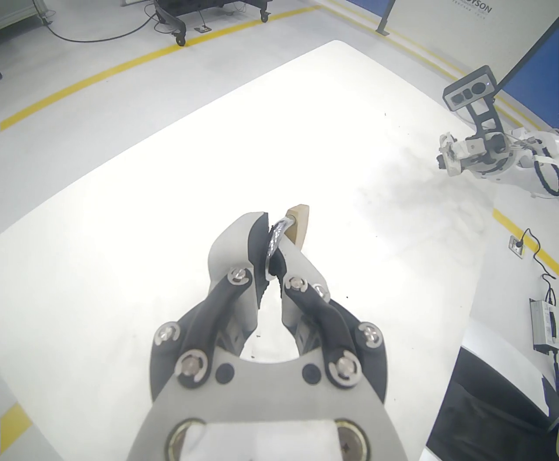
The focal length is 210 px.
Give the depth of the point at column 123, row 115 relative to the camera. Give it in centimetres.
The point at column 123, row 115 appears at a camera distance of 124.3 cm.

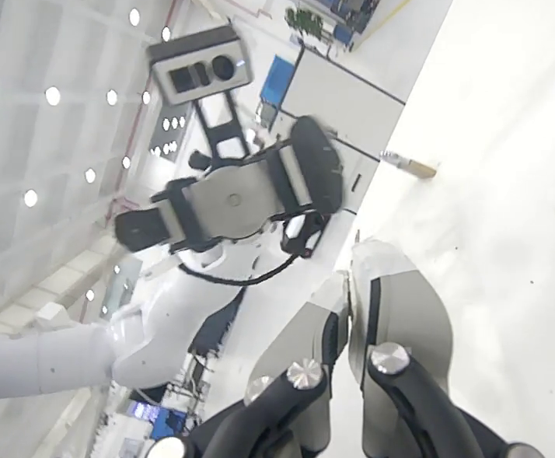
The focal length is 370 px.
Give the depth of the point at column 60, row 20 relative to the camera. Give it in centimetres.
The point at column 60, row 20 appears at a camera distance of 421.8 cm.

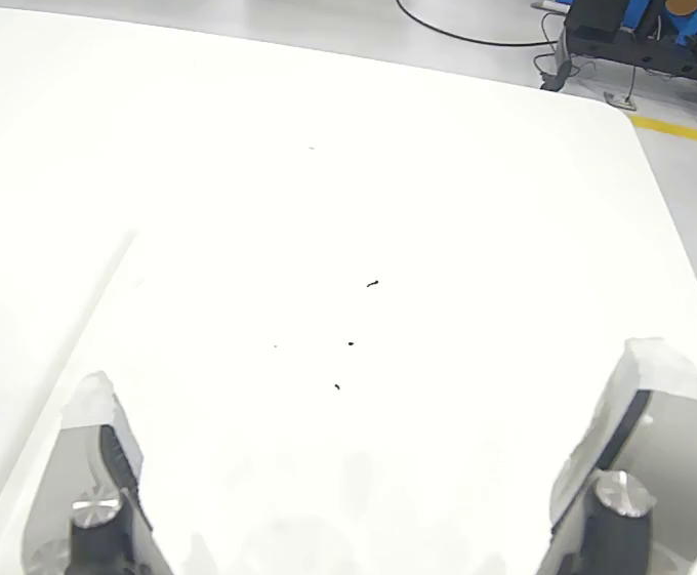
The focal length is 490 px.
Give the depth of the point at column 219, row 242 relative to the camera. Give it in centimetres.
The point at column 219, row 242 appears at a camera distance of 29.2 cm.

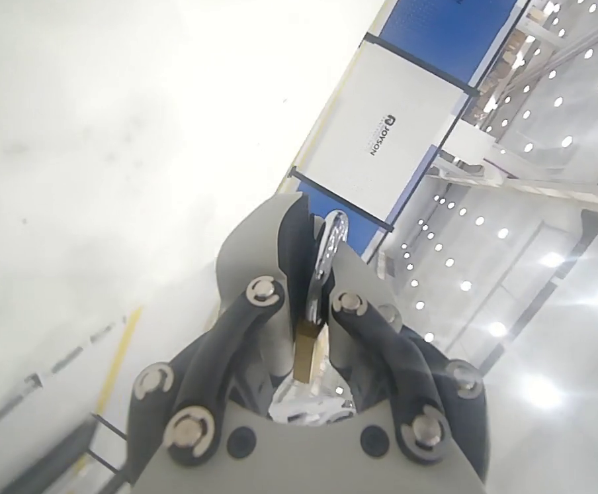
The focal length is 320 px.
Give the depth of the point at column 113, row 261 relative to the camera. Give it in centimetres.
The point at column 113, row 261 appears at a camera distance of 30.5 cm.

